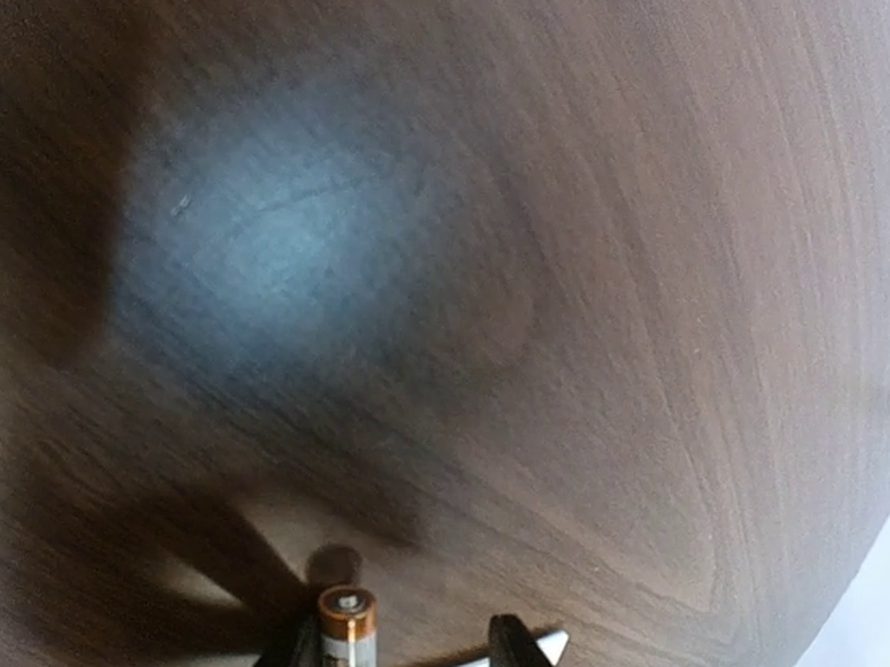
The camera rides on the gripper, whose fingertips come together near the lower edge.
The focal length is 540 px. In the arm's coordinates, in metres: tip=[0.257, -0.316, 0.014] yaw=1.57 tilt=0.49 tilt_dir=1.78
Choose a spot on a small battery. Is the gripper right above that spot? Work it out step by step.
Small battery: at (346, 608)
Where the gripper would land: (381, 607)
Error right in the picture ≈ -0.009 m
Error up in the picture ≈ 0.009 m
Picture right, in the arm's axes = (cos(yaw), sin(yaw)) = (cos(1.57), sin(1.57)) = (0.001, 1.000)
Picture up, in the arm's axes = (-sin(yaw), cos(yaw)) = (-1.000, 0.001)
Move = error right × picture right + error up × picture up = -0.009 × (0.001, 1.000) + 0.009 × (-1.000, 0.001) = (-0.009, -0.009) m
Target = tip + move = (0.257, -0.316) + (-0.009, -0.009) = (0.248, -0.325) m
Distance to move = √((-0.009)² + (-0.009)²) = 0.013 m
Lined up (within 0.02 m)? 0.013 < 0.02, so yes
